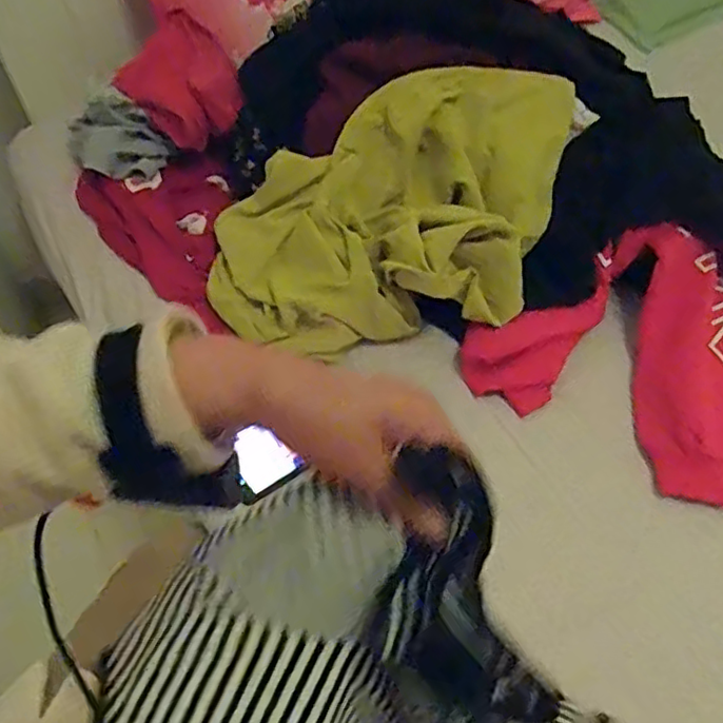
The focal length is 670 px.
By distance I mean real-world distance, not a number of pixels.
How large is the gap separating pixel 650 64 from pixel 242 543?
1120mm

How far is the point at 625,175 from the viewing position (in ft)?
2.578

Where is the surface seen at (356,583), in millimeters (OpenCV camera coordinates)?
(-2, 105, 317)

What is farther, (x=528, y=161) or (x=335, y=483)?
(x=528, y=161)

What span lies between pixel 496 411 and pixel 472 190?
9.76 inches

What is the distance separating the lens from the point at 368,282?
722 millimetres

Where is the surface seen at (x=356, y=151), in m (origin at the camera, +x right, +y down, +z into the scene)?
(-0.005, -0.242, 0.768)

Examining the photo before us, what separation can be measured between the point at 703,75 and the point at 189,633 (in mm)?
1132

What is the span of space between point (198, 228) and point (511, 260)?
39.1 cm

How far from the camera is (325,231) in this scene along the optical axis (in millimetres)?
733

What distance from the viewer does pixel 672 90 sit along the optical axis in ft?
3.472

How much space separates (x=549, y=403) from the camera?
2.333 feet

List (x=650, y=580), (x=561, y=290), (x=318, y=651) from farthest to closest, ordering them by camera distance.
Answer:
(x=561, y=290) → (x=650, y=580) → (x=318, y=651)

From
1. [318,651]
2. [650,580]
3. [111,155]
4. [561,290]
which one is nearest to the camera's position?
[318,651]

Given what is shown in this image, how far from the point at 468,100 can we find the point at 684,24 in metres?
0.640

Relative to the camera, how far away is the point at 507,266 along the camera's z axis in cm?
70.8

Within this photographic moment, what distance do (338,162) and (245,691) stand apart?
1.953 feet

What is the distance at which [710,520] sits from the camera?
2.131ft

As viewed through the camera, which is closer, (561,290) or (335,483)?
(335,483)

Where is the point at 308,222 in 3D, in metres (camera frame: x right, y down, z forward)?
(-0.059, -0.154, 0.741)

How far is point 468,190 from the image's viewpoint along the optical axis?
74.4 centimetres

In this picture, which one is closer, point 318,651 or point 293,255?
point 318,651

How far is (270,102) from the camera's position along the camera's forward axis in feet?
2.693
